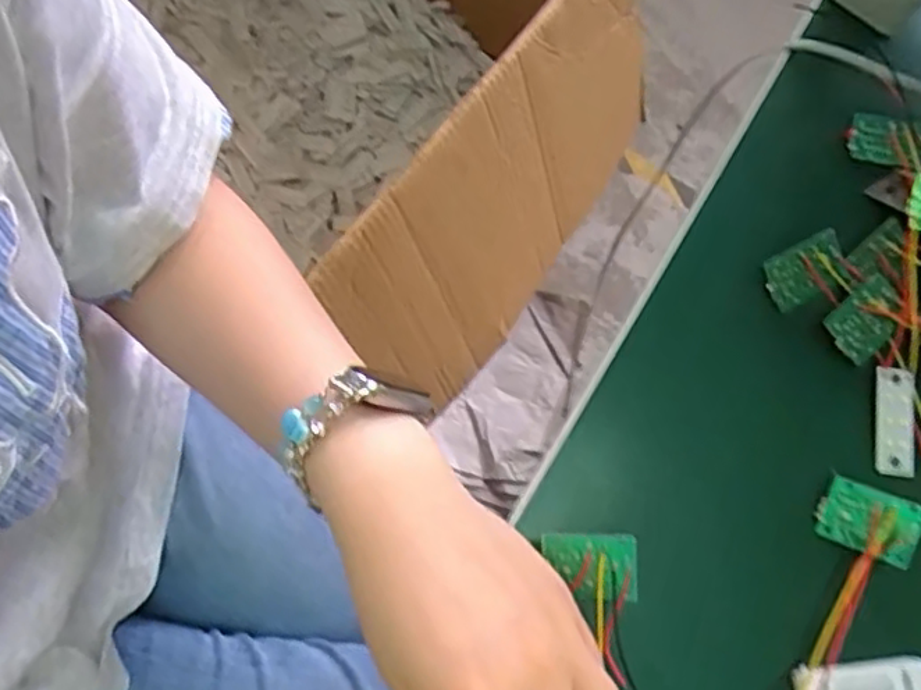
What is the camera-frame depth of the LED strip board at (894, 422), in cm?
34.3
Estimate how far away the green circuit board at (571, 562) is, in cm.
30.0
